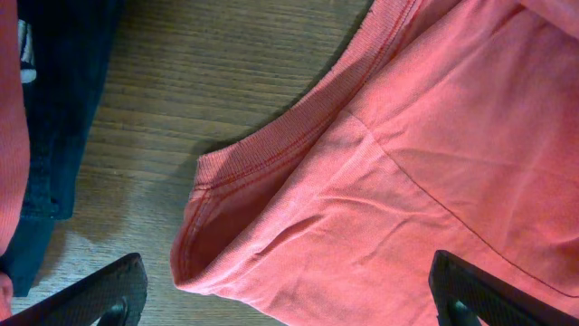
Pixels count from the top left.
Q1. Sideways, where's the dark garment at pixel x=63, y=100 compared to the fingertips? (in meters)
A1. Looks like 0.091 m to the left.

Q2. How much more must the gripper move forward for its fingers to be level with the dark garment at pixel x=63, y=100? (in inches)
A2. I'd say 1.8 in.

